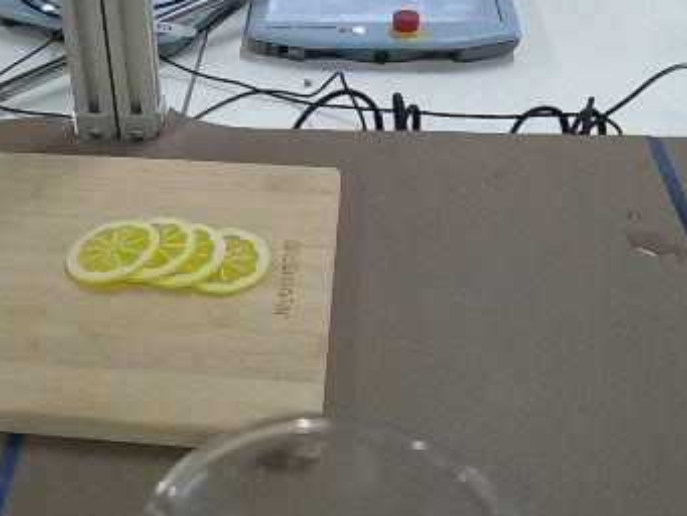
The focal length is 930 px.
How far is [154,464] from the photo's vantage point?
0.475m

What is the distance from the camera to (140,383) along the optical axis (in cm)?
49.4

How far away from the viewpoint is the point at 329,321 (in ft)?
1.767

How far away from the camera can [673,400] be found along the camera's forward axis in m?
0.527

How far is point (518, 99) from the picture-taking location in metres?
0.968

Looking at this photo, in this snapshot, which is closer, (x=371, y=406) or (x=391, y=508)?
(x=391, y=508)

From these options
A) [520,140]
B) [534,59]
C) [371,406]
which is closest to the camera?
[371,406]

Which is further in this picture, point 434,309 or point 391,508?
point 434,309

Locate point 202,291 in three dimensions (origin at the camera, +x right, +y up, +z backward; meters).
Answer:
(-0.083, -0.020, -0.547)

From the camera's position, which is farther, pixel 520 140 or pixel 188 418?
pixel 520 140

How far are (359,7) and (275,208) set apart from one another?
20.51 inches

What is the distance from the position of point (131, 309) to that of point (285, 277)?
94 mm

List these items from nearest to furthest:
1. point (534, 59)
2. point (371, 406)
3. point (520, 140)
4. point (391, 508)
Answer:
point (391, 508), point (371, 406), point (520, 140), point (534, 59)

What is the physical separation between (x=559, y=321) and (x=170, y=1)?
67.6cm

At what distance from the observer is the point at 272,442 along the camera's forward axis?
0.967 feet

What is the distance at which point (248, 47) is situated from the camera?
1.041 m

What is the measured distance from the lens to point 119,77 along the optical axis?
0.659 m

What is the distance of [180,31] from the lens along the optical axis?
40.05 inches

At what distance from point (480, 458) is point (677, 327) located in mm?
160

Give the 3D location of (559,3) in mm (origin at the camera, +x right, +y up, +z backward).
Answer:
(258, 308, -1142)

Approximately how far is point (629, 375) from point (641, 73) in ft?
1.854

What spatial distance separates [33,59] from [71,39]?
1.329 feet

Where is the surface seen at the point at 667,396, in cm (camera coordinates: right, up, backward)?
(17.3, -7.4, -52.9)
